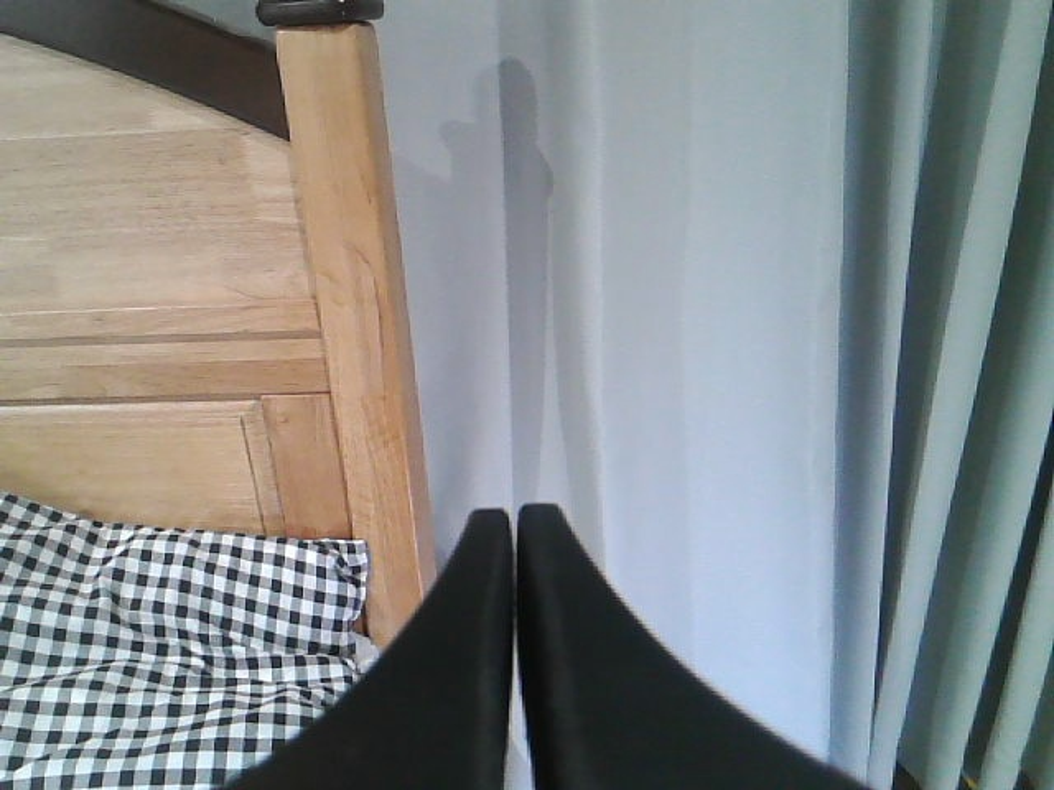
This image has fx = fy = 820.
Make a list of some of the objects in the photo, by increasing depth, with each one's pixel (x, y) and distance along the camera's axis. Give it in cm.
black and white checkered pillow: [132, 655]; 65.4 cm
wooden bed headboard: [205, 323]; 67.4 cm
light gray curtain: [621, 219]; 69.7 cm
light gray curtain: [947, 622]; 96.8 cm

